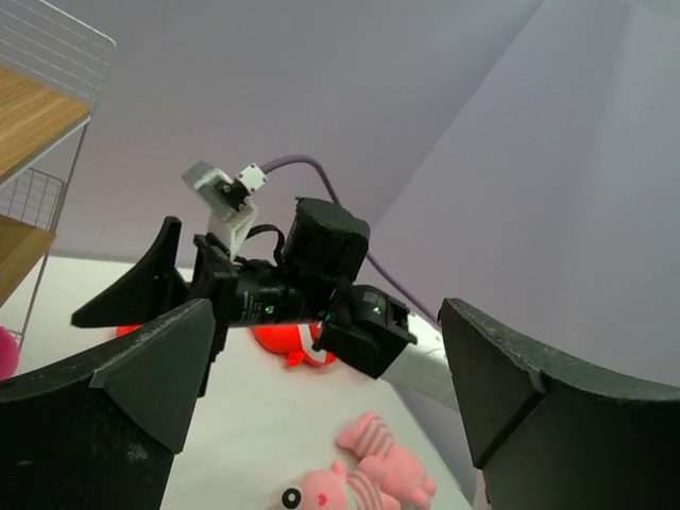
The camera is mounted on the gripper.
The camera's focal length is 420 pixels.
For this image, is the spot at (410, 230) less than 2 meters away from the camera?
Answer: yes
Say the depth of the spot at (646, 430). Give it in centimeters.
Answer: Its depth is about 5 centimeters.
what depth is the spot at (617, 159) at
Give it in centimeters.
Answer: It's 78 centimeters away.
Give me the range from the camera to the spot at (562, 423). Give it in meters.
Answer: About 0.07 meters from the camera.
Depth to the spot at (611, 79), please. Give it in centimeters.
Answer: That's 79 centimeters.
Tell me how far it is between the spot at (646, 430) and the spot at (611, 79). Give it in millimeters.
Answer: About 960 millimeters, straight-line.
